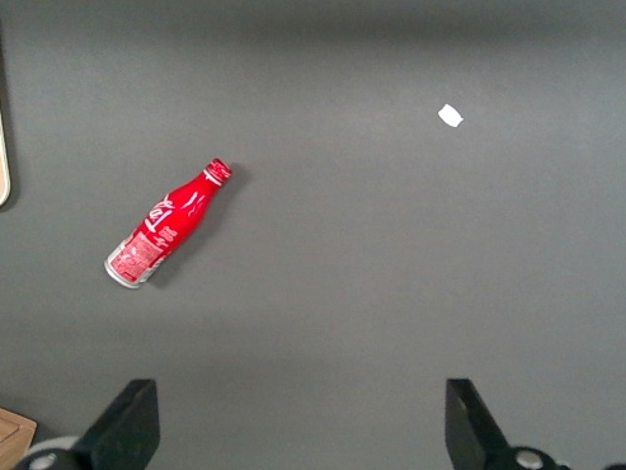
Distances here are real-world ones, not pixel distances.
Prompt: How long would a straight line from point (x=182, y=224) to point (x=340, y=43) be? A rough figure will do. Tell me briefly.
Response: approx 27 cm

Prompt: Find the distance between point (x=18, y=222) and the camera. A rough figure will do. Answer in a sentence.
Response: I'd estimate 60 cm.

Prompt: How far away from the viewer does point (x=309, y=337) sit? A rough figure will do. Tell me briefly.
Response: Depth: 61 cm.

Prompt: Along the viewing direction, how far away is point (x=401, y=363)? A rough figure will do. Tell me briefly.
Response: Around 61 cm.

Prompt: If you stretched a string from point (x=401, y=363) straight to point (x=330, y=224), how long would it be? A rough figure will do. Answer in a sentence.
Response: It's about 19 cm.

